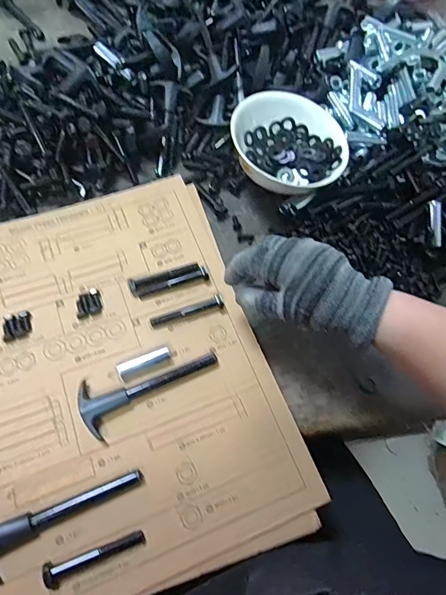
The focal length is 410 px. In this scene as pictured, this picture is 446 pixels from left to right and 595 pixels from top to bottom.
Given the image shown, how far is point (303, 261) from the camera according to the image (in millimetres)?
319

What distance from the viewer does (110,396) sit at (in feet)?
1.23

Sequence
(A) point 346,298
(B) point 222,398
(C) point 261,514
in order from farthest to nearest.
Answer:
(B) point 222,398
(C) point 261,514
(A) point 346,298

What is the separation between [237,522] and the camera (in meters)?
0.34

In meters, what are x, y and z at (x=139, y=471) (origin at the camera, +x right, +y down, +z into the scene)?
(-0.072, 0.149, 0.354)

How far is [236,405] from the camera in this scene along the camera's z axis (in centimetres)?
38.5

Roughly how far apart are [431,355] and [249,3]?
0.57 metres

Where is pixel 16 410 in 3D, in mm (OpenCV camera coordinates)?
(-187, 103, 374)

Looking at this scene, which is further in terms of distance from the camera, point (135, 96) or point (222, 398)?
point (135, 96)

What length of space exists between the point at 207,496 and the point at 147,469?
0.06 m

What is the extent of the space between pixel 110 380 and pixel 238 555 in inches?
7.30

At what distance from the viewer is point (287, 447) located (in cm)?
36.9

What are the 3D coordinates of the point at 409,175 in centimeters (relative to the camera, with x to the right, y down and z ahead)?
(22.0, -14.4, 48.8)

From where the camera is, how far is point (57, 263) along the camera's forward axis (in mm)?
442

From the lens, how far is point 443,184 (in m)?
0.48

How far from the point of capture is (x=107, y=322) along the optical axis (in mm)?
417

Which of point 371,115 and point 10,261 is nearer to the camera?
point 10,261

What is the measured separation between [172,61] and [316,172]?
0.23m

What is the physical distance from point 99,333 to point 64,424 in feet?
0.30

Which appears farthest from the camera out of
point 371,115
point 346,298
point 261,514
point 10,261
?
point 371,115

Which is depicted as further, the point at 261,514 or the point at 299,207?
the point at 299,207

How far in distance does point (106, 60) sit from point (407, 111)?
0.39 meters

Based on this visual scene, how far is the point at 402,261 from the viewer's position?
474 millimetres
